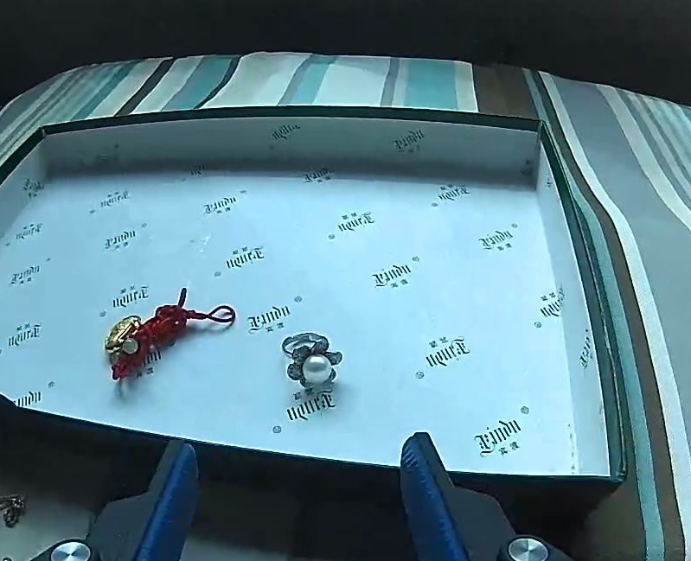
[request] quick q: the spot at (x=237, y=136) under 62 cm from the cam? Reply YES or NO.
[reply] YES
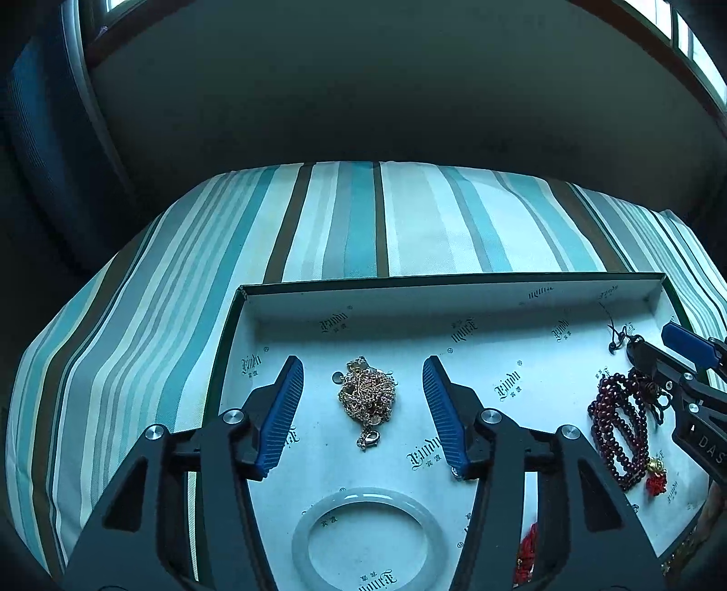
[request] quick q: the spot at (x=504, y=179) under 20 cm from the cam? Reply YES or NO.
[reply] NO
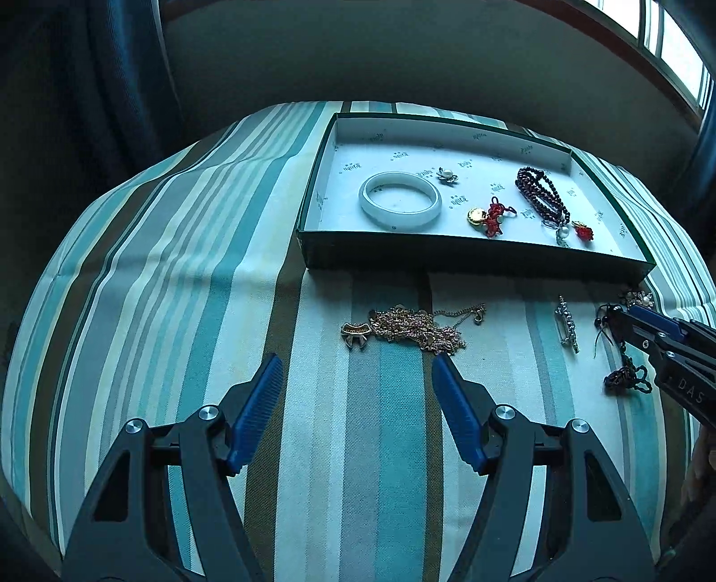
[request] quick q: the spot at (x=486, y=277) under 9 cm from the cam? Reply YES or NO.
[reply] NO
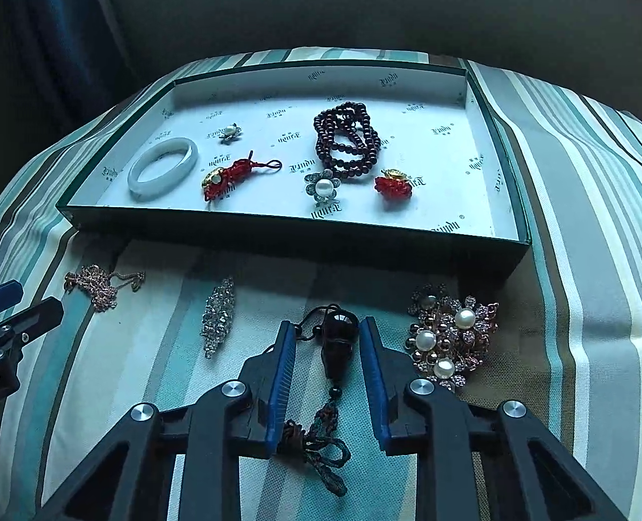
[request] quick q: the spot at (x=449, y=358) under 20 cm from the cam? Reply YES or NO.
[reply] YES
